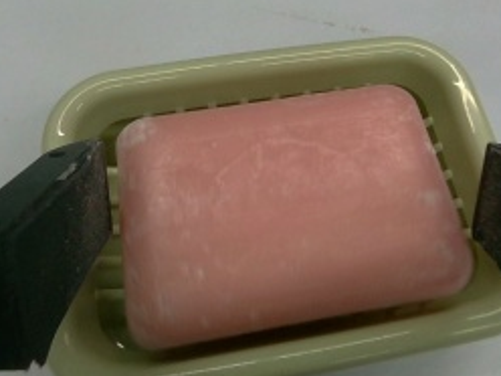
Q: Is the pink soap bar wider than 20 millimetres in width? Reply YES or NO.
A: YES
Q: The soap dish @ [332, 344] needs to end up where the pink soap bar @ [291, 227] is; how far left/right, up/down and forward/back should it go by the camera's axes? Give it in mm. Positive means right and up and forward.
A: (-9, 27, -2)
